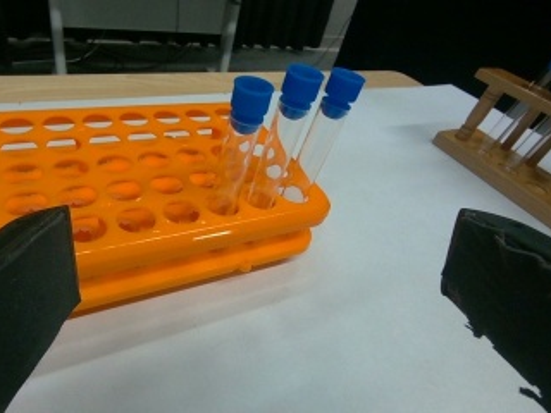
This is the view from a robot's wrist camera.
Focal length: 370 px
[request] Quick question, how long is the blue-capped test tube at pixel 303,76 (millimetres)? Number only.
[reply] 73
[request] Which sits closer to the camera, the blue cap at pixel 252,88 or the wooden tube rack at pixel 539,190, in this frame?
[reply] blue cap
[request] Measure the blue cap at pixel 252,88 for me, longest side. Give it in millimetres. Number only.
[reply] 22
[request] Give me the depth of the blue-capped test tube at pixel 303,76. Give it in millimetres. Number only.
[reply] 153
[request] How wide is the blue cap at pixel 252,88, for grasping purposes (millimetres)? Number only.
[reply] 15
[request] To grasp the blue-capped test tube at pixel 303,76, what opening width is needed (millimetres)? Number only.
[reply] 14
